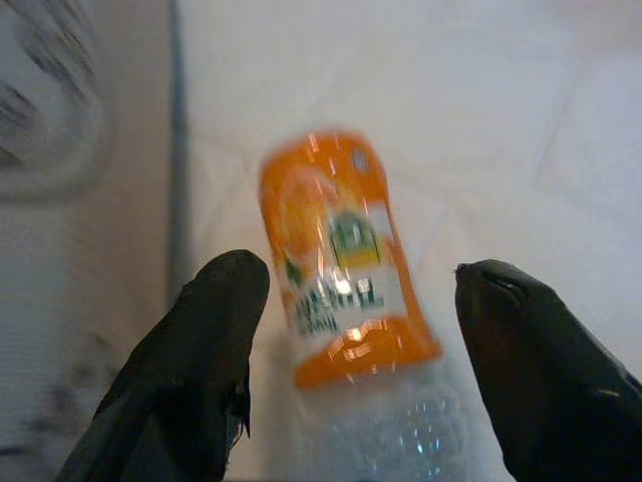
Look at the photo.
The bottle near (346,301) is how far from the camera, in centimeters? 14.3 centimetres
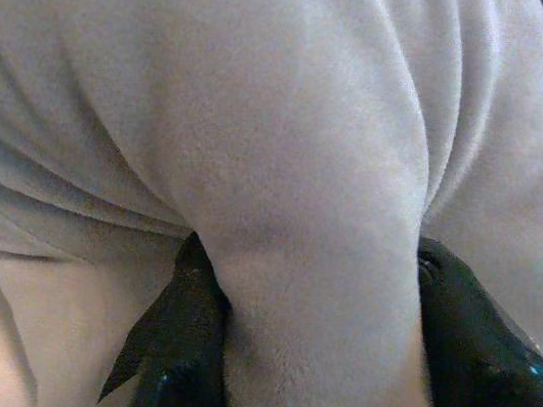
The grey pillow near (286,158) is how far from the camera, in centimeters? 6.1 centimetres
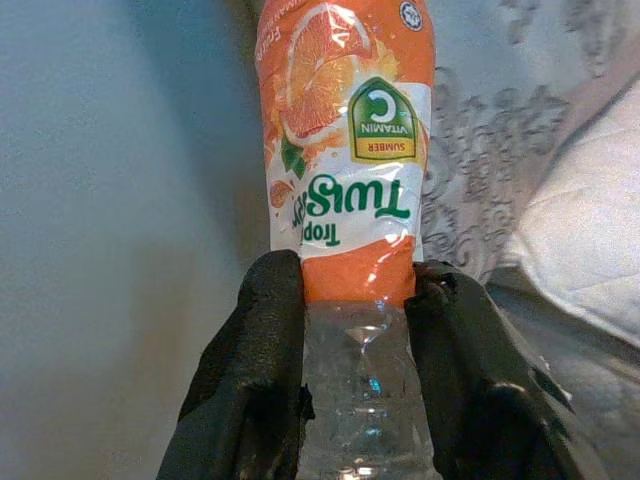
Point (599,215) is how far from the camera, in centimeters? 41.4 centimetres
